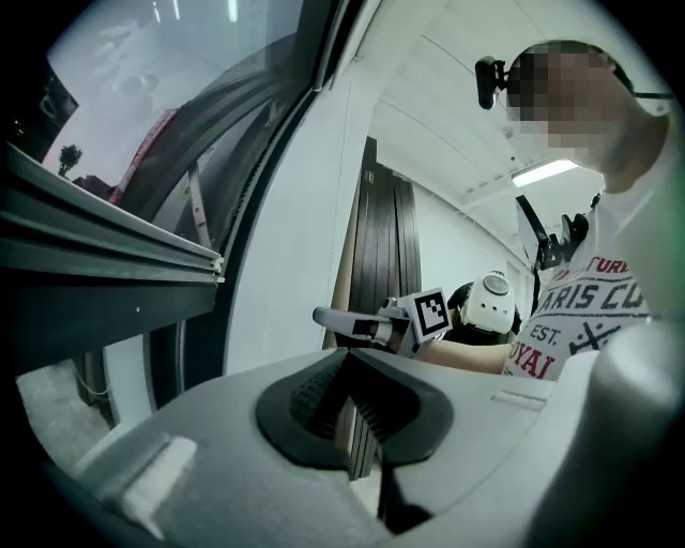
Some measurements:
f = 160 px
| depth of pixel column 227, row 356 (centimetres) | 33.1 |
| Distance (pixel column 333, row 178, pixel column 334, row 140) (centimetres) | 17.0 |
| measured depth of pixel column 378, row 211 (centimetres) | 69.7 |
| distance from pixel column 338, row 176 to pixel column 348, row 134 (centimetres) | 21.7 |
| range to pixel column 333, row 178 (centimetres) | 46.6 |
